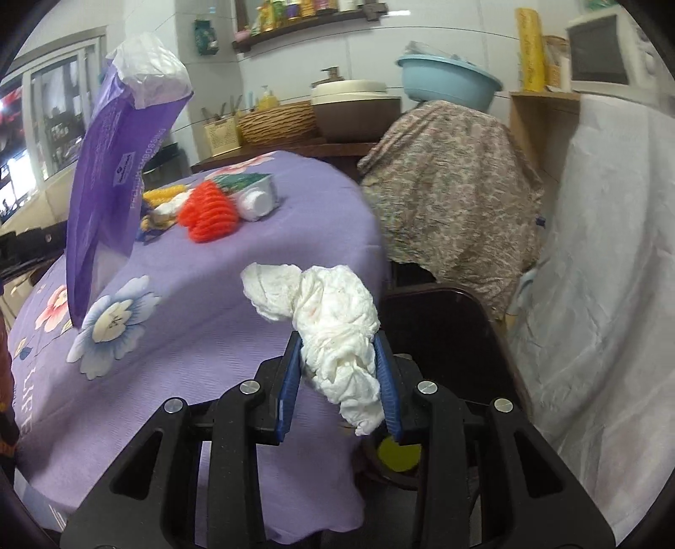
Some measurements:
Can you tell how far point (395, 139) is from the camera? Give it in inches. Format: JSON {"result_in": 24.5}
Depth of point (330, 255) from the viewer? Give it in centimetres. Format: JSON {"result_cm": 22.4}
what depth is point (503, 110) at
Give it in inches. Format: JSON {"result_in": 30.5}
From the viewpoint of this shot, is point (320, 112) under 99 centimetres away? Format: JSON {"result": true}
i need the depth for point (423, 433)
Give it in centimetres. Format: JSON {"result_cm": 6.2}
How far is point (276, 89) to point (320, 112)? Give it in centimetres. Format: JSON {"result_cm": 65.4}
